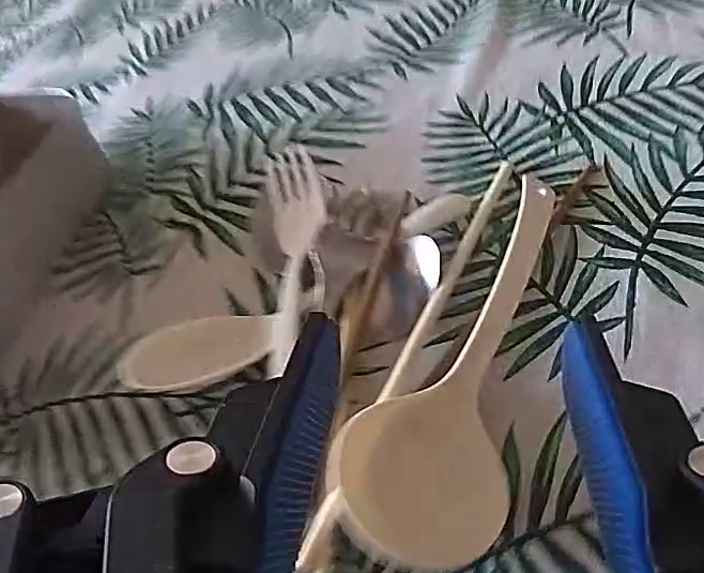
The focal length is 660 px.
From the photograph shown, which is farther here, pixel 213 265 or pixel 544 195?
pixel 213 265

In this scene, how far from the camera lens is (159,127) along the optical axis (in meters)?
0.380

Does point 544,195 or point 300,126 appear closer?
point 544,195

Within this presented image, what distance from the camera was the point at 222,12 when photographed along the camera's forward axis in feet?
1.533

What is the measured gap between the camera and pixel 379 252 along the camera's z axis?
0.839 feet

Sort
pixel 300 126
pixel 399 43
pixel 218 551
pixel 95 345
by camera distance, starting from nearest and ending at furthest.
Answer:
pixel 218 551, pixel 95 345, pixel 300 126, pixel 399 43

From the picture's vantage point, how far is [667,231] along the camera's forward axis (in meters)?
0.242

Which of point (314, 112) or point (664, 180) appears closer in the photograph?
point (664, 180)

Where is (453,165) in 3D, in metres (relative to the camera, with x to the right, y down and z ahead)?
(0.047, -0.056, 0.298)

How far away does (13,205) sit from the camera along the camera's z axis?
0.287 m

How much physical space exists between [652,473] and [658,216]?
0.659 ft

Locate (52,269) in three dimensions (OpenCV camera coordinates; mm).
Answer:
(-156, -3, 319)

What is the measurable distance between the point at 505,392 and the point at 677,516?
0.499 feet

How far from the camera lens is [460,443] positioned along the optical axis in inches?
7.98

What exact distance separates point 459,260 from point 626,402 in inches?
6.40

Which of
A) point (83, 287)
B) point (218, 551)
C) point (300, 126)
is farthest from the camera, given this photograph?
point (300, 126)

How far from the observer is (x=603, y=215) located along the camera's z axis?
0.257 m

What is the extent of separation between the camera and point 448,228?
27.1 cm

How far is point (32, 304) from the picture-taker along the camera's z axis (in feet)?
1.008

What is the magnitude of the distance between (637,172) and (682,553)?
0.233 meters

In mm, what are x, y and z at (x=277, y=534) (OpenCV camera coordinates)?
(-10, 32, 81)

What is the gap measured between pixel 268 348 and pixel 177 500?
16.8 cm

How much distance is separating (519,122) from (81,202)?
0.761ft
